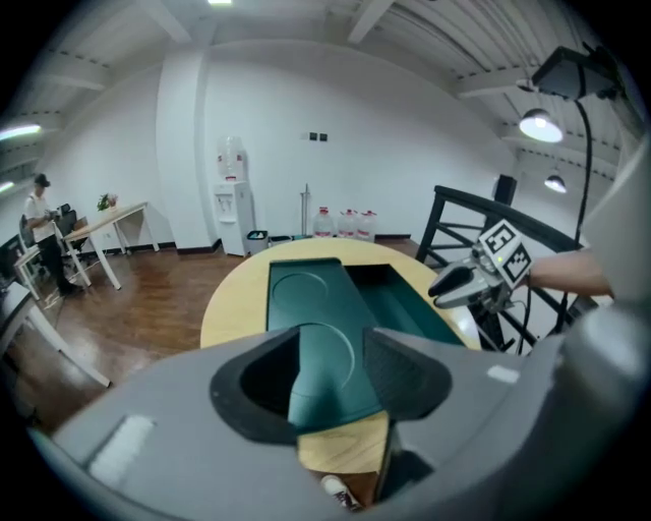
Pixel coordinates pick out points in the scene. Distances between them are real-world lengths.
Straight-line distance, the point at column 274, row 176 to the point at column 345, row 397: 6 feet.
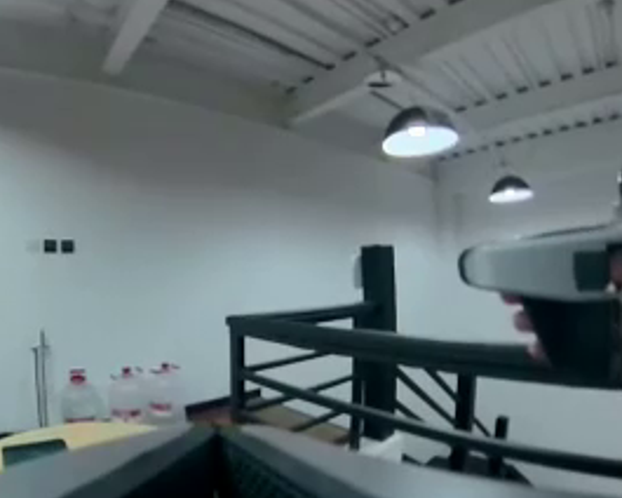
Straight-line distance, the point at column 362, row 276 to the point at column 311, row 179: 5 feet.
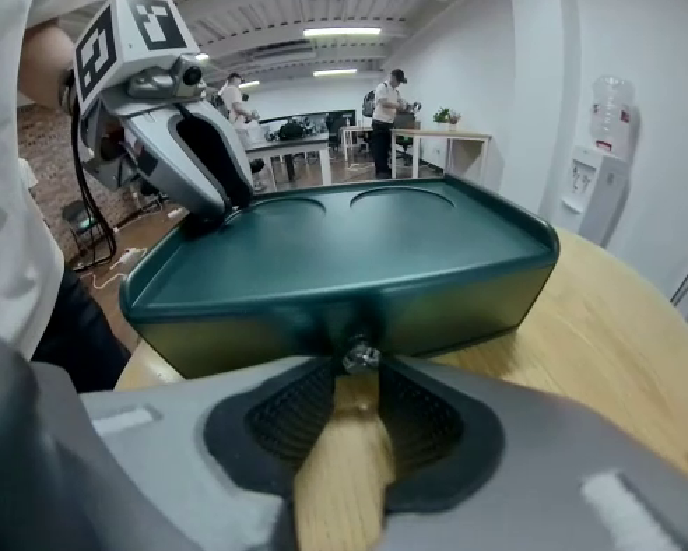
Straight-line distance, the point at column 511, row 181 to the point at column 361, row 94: 17 feet.
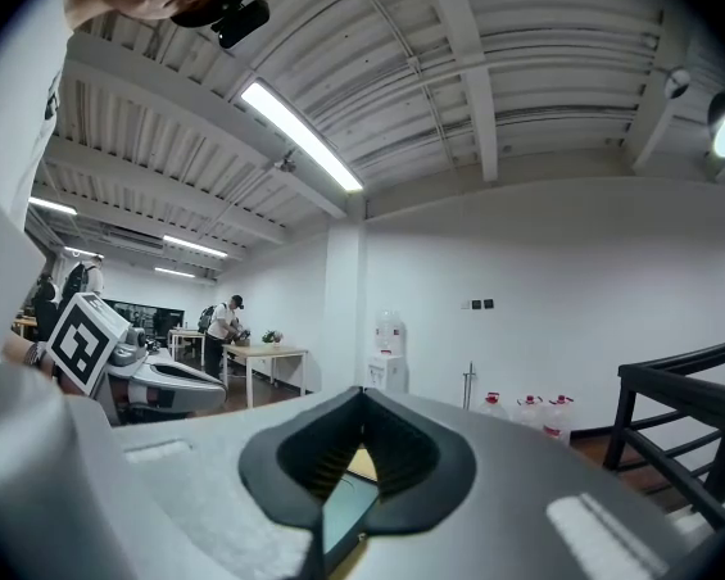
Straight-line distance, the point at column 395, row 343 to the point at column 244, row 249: 13 feet.
